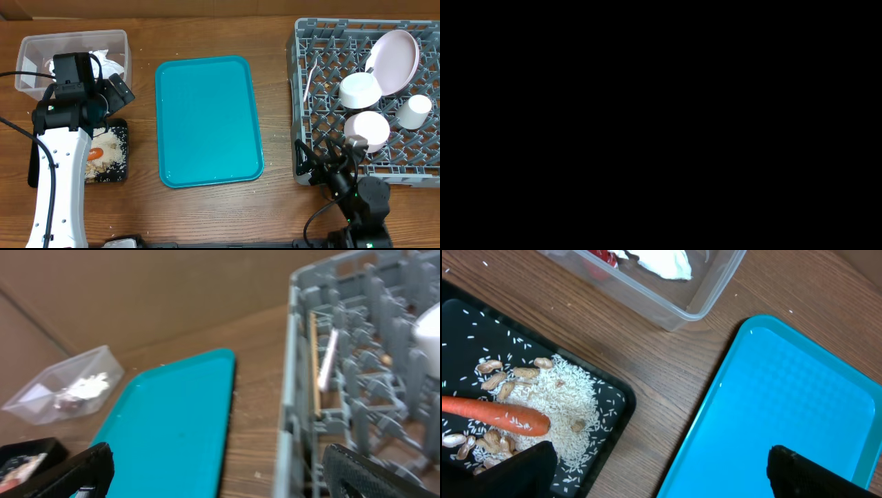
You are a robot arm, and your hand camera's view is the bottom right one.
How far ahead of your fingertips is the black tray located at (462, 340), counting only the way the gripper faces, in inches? Around 7 inches.
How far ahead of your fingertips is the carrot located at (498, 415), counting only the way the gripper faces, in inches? Around 5 inches.
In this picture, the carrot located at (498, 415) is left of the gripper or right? Left.
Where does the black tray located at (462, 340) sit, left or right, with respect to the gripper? Left.
